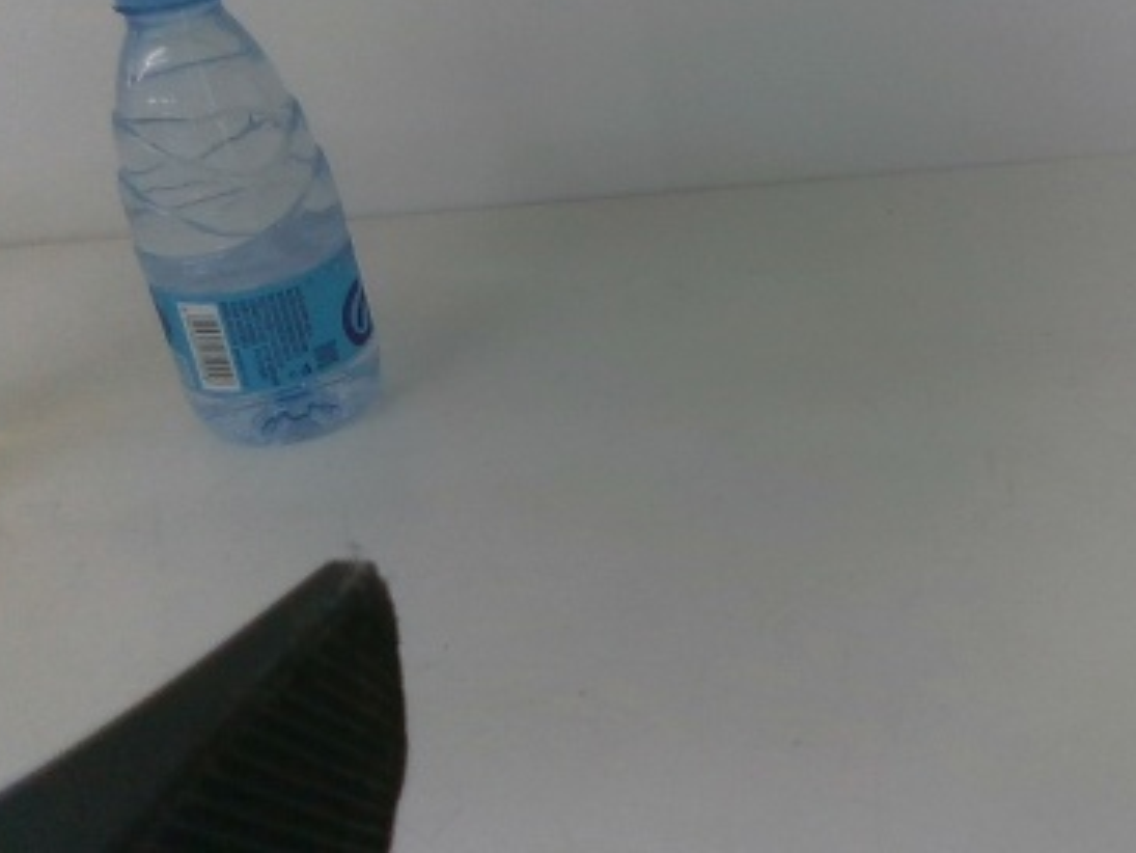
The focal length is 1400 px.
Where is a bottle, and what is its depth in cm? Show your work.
Location: (225, 172)
Edges: (130, 222), (325, 157)
Size in pixels = sqrt((325 - 130)**2 + (222 - 157)**2) = 206 px
True size ~ 6.4 cm
Depth = focal length * true size / size in pixels = 1400 * 6.4 / 206 = 43.5 cm
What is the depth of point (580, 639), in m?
0.378
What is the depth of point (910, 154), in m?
0.636
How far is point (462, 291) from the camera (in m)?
0.577
